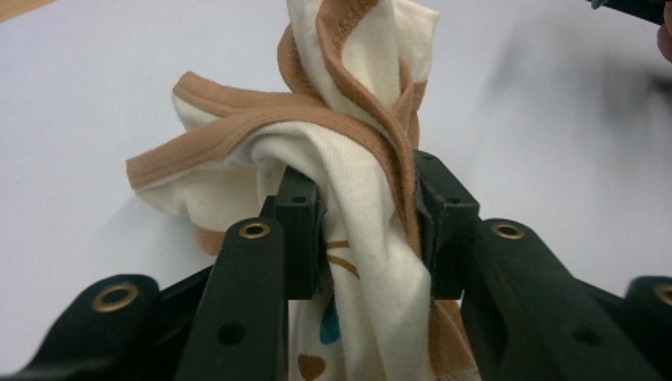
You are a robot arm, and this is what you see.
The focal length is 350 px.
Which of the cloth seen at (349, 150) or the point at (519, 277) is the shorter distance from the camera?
point at (519, 277)
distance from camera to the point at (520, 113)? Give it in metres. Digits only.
0.258
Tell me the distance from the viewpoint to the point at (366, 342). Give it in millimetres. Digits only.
86
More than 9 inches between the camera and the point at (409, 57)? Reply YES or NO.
NO
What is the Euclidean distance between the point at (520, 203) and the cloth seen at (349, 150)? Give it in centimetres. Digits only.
16.2
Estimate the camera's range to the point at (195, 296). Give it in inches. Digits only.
2.8
